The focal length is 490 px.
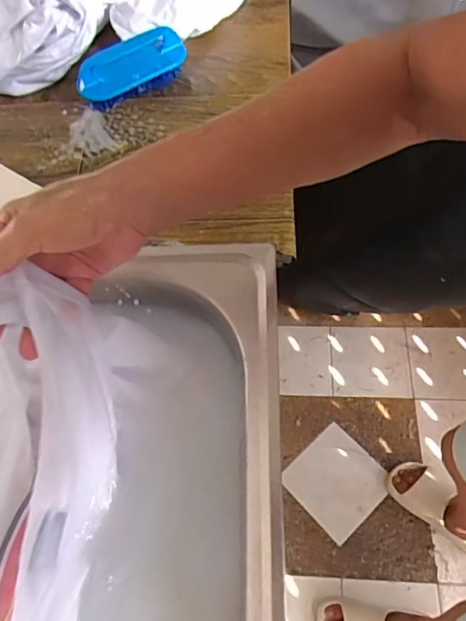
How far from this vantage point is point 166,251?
450 mm

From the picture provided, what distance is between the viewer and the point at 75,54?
0.555 metres

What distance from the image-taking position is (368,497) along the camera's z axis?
43.87 inches

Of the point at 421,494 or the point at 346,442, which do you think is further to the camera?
the point at 346,442

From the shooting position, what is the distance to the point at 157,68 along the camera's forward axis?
0.542 metres

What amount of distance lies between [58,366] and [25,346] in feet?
0.087

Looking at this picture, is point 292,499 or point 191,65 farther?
point 292,499

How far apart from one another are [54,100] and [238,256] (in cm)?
30.5

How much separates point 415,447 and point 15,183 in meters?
1.039

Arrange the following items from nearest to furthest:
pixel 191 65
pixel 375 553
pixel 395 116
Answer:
pixel 395 116, pixel 191 65, pixel 375 553

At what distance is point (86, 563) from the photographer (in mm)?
373

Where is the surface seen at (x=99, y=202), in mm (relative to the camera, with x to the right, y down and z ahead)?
(-83, -67, 304)

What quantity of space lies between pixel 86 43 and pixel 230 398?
17.61 inches

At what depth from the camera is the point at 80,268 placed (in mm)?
352

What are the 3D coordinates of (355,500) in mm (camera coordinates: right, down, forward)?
(280, 435, 1113)

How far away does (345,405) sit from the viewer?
121.1 centimetres

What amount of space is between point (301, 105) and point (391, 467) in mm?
1027

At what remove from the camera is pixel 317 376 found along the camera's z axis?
1251mm

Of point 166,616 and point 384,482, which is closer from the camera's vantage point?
point 166,616

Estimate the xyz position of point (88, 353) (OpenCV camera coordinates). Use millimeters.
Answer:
(-105, 31, 353)

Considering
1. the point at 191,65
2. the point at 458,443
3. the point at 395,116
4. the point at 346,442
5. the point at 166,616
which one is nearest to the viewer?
the point at 395,116

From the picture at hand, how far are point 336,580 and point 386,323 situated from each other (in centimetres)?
63.0

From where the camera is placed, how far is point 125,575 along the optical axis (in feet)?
1.210
